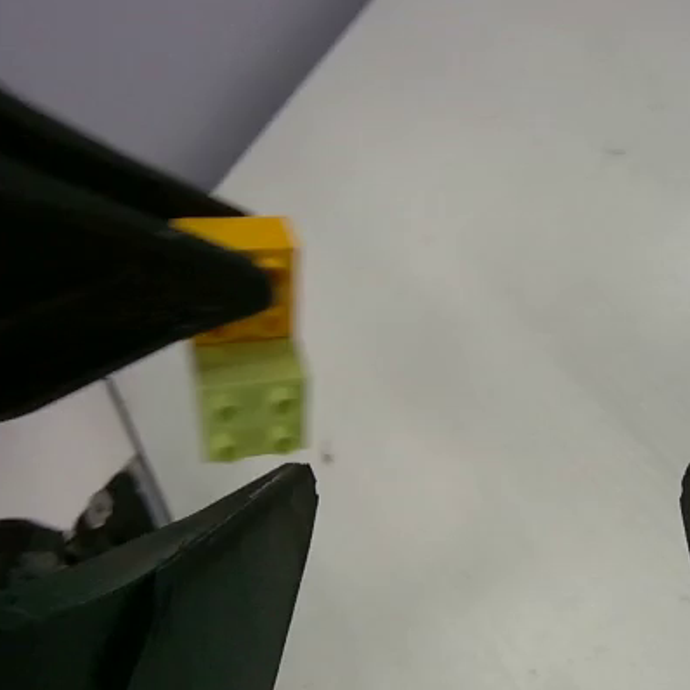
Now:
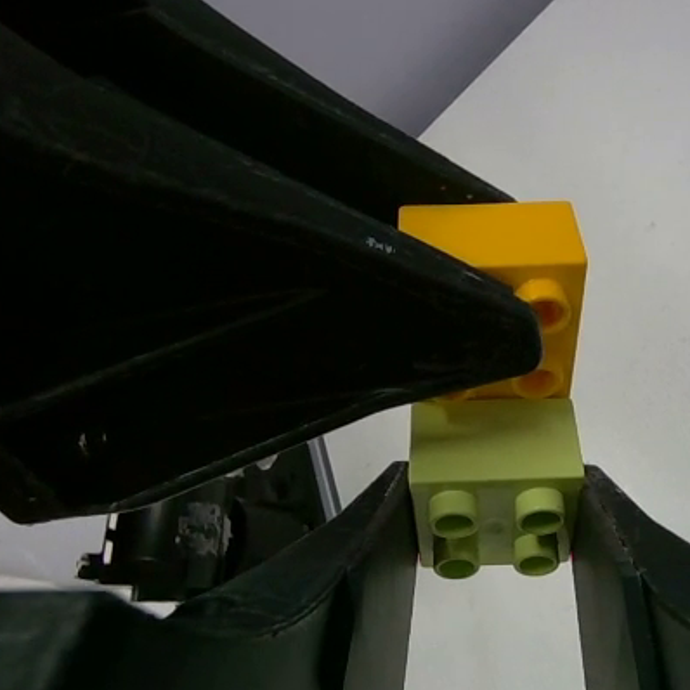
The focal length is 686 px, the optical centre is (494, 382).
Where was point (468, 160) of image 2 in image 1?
[263, 206]
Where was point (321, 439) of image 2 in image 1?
[155, 484]
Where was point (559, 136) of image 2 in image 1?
[339, 175]
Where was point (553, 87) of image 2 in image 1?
[329, 135]
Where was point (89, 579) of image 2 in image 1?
out of view
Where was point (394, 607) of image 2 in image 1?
on the gripper
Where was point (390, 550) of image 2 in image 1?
on the gripper
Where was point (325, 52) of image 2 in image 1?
[108, 121]
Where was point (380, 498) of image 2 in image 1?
on the gripper
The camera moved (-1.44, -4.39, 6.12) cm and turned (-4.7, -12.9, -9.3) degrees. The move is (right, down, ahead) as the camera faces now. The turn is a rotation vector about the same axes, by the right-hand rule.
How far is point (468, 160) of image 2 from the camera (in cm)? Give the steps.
In image 1: (263, 206)
Lens distortion: small
Without the rotation = (263, 206) rotated by (4.7, 12.9, 9.3) degrees = (456, 131)
Shift in y = 131 - 160 = -29 px
Pixels from centre = 131 - 382 = -251 px
Depth = (focal length * move down - pixels from centre * move ahead) / shift = (686 * (-4.39) - (-251) * 6.12) / (-29) = (-3011.54 - (-1536.12)) / (-29) = -1475.42 / (-29) = 50.9 cm
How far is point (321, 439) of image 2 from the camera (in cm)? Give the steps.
In image 1: (155, 484)
Lens distortion: small
Without the rotation = (155, 484) rotated by (4.7, 12.9, 9.3) degrees = (325, 382)
Shift in y = 382 - 439 = -57 px
Pixels from centre = 382 - 382 = 0 px
Depth = (focal length * move down - pixels from centre * move ahead) / shift = (686 * (-4.39) - 0 * 6.12) / (-57) = (-3011.54 - 0) / (-57) = -3011.54 / (-57) = 52.8 cm
